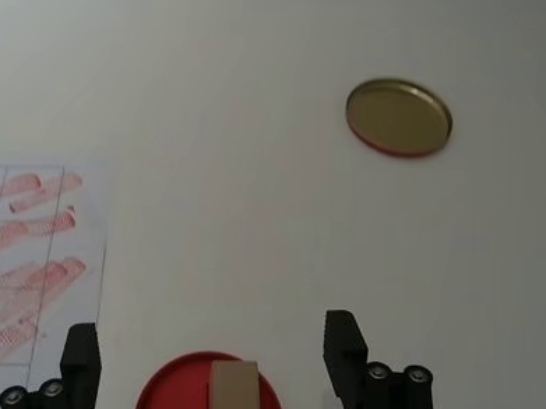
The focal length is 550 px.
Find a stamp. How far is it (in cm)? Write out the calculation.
Pixel: (232, 402)
Edges: (210, 404), (261, 401)
Size in pixels = √((261 - 210)² + (404 - 401)²) = 51 px
Real size ≈ 2.0 cm
Depth = focal length × real size / size in pixels = 550 × 2.0 / 51 = 21.6 cm
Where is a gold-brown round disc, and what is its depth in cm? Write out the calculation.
Pixel: (400, 117)
Edges: (347, 117), (451, 117)
Size in pixels = 451 - 347 = 104 px
Real size ≈ 6.5 cm
Depth = focal length × real size / size in pixels = 550 × 6.5 / 104 = 34.4 cm
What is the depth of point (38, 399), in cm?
14.7
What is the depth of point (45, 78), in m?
0.356
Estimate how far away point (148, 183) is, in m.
0.313
